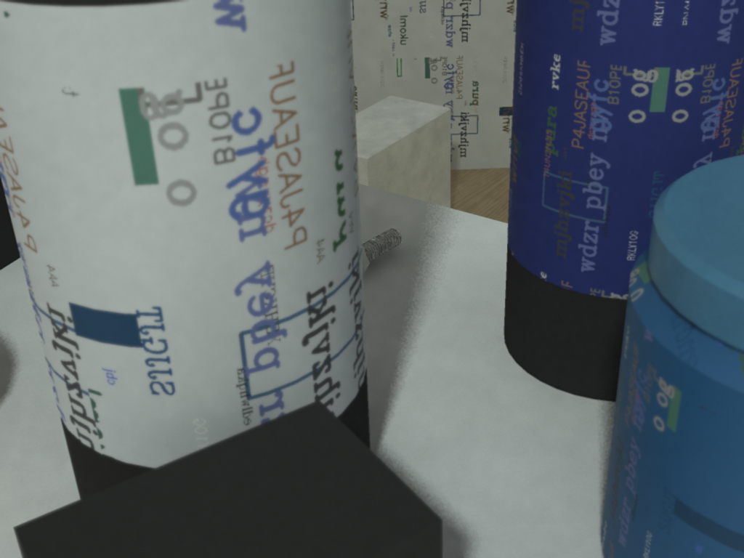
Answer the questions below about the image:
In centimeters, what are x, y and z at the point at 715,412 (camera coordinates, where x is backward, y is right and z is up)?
(-20.0, 7.0, -2.7)

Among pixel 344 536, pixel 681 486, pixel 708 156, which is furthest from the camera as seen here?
pixel 708 156

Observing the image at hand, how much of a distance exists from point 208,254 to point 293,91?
40mm

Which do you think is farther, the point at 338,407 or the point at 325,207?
the point at 338,407

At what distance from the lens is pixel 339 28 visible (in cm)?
22.0

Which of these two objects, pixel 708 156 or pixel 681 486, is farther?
pixel 708 156

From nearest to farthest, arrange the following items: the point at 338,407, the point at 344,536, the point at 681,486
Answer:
the point at 344,536
the point at 681,486
the point at 338,407

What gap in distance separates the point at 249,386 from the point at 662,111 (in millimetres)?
138

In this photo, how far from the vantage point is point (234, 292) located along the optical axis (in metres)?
0.22

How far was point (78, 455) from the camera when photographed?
263 millimetres

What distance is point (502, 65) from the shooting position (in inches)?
102.57

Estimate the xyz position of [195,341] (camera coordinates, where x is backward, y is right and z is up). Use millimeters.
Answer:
(-227, -40, -14)

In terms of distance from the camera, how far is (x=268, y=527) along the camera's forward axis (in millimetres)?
196

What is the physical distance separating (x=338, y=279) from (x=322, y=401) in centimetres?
3.3

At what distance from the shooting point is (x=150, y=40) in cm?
19.1

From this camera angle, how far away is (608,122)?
0.28 meters

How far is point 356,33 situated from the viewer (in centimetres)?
255.6

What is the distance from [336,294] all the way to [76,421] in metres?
0.07

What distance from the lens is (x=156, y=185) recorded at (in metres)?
0.21

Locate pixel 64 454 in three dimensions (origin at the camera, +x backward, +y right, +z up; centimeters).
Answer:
(-31.4, -9.8, -5.6)

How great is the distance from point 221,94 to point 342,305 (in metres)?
0.07

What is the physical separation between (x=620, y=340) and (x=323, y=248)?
124 mm

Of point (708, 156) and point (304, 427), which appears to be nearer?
point (304, 427)
